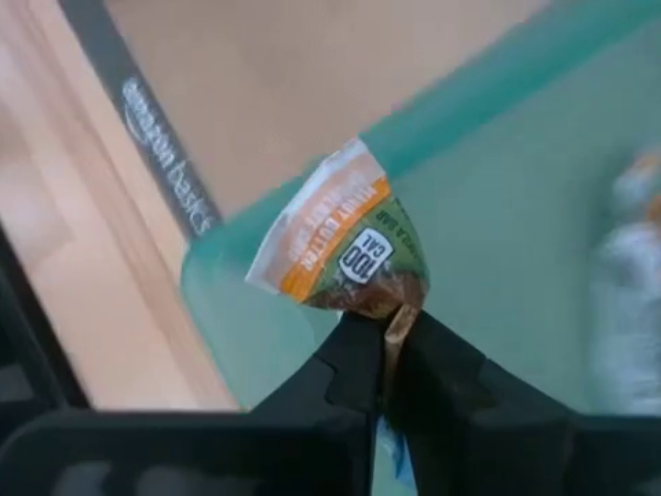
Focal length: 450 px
7.7 centimeters: is the orange-and-white bar at [335, 240] wider than that?
Answer:
Nope.
At what distance from the camera does the orange-and-white bar at [335, 240] appear?
Answer:
8.9 centimeters.
